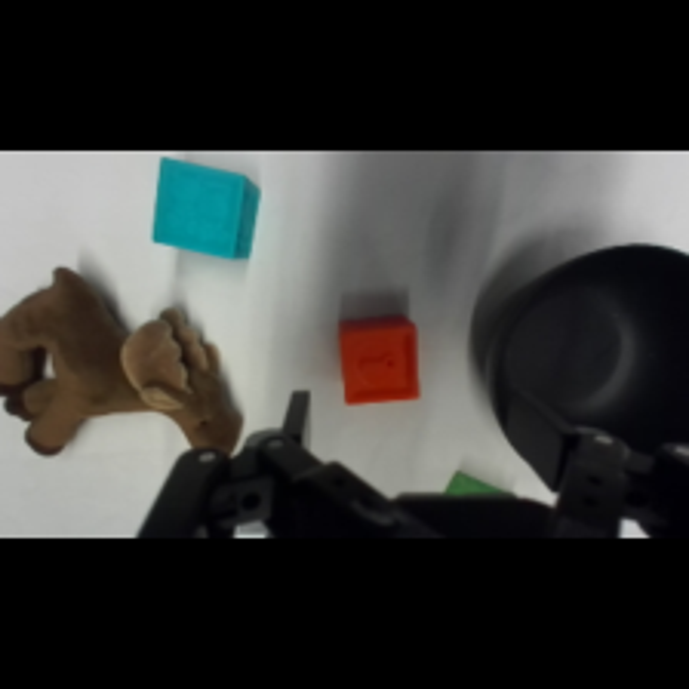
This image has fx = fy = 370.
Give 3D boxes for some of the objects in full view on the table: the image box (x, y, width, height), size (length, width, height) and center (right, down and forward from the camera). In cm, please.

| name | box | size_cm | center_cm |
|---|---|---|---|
| teal block | [154, 160, 107, 98] | [6.1, 5.7, 4.8] | [-9.8, -9.7, 27.9] |

